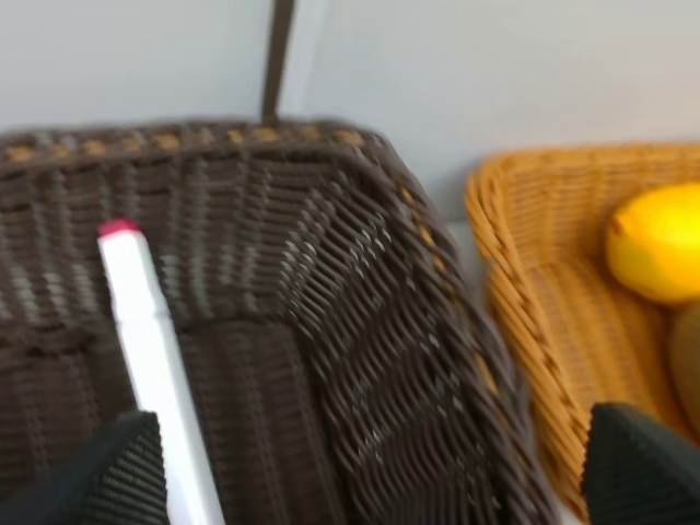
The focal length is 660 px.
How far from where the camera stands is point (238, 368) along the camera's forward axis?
0.312 m

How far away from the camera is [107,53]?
0.848 ft

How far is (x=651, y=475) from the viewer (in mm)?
95

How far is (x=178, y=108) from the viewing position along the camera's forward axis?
0.952 ft

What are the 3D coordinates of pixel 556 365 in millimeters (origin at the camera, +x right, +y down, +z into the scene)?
(83, 42, 271)

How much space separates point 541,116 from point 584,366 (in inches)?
5.12

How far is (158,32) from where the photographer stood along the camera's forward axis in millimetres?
254

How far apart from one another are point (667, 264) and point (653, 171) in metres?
0.065

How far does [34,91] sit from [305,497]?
0.659ft

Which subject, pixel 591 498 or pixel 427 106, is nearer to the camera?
pixel 591 498

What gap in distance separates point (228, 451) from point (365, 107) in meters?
0.165

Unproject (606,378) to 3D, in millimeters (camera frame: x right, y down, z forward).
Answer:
(131, 59, 342)

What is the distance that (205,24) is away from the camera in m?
0.255

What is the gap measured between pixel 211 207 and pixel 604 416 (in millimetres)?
205

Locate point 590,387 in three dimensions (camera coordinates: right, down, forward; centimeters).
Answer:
(12.1, 6.3, 33.8)

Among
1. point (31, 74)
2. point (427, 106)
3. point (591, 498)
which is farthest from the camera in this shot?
point (427, 106)

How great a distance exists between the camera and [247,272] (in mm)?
312

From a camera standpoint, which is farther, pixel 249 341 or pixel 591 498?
pixel 249 341

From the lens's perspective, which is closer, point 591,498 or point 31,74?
point 591,498

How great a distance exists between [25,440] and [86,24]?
0.557 feet

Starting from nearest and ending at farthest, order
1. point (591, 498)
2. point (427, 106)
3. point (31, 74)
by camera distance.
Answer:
point (591, 498), point (31, 74), point (427, 106)

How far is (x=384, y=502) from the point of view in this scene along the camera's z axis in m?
0.276

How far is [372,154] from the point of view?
0.280m
